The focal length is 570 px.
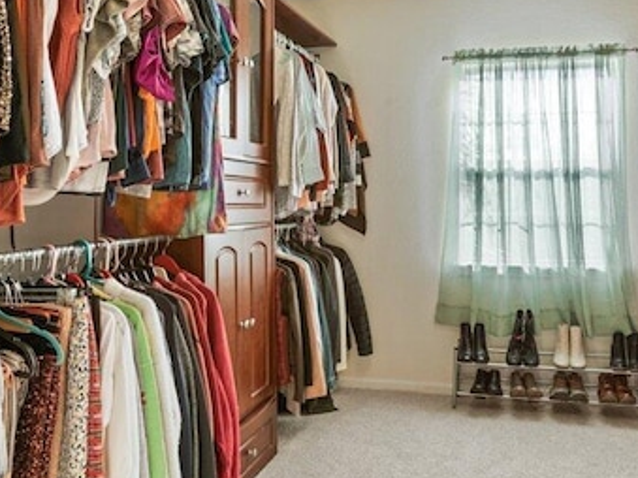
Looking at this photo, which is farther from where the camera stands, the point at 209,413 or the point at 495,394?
the point at 495,394

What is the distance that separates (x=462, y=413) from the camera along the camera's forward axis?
3.22 meters

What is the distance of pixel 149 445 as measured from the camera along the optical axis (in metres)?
1.75

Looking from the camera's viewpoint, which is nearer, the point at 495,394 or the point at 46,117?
the point at 46,117

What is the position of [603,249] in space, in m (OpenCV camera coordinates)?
(1.64, 0.06, 3.13)

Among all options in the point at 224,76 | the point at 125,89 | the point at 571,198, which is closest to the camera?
the point at 125,89

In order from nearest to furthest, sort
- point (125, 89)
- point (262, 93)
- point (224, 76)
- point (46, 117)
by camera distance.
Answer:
point (46, 117), point (125, 89), point (224, 76), point (262, 93)

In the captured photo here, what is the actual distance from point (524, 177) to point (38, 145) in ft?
8.65

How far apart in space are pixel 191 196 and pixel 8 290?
586 mm

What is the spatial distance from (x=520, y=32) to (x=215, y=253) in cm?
229

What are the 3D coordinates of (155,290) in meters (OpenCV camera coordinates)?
(-0.51, 0.16, 1.92)

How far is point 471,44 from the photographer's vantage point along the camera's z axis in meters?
3.34

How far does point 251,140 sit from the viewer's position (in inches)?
98.8

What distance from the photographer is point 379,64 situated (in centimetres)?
354

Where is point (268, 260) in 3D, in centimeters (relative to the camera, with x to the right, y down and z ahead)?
(-22, 9, 268)

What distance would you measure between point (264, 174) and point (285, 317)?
76 centimetres

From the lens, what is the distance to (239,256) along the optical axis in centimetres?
243

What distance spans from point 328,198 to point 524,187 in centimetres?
115

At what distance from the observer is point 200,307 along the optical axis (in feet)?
6.66

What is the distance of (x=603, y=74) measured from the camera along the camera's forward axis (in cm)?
302

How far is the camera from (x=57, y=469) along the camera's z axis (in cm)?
155

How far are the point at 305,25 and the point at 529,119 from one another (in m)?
1.41

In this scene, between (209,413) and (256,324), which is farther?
(256,324)
